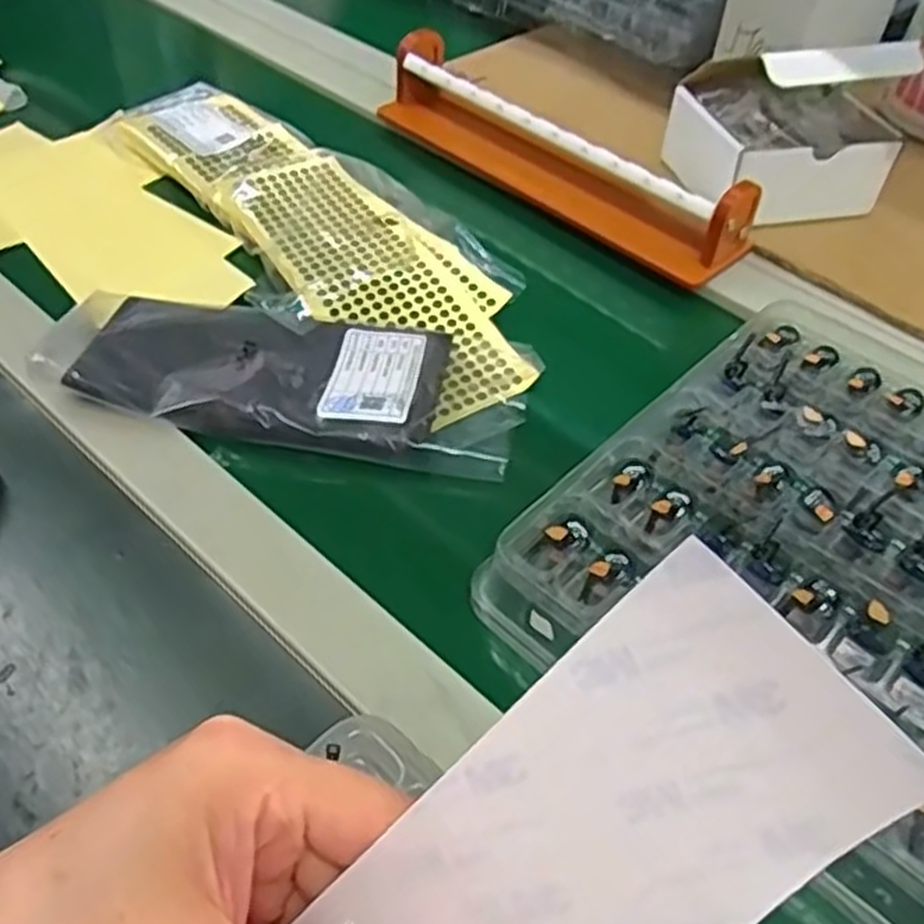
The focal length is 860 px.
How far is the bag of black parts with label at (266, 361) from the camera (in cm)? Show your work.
Edges: (37, 348), (440, 398)
Real size ≈ 21.9 cm
Size in the image = √((440 - 37)² + (398 - 348)²) = 406 px
Distance from the camera = focal length · real size / size in the image = 860 · 21.9 / 406 = 46.4 cm
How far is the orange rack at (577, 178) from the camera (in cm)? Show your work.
Edges: (395, 79), (751, 248)
Real size ≈ 27.4 cm
Size in the image = √((751 - 395)² + (248 - 79)²) = 394 px
Distance from the camera = focal length · real size / size in the image = 860 · 27.4 / 394 = 59.8 cm
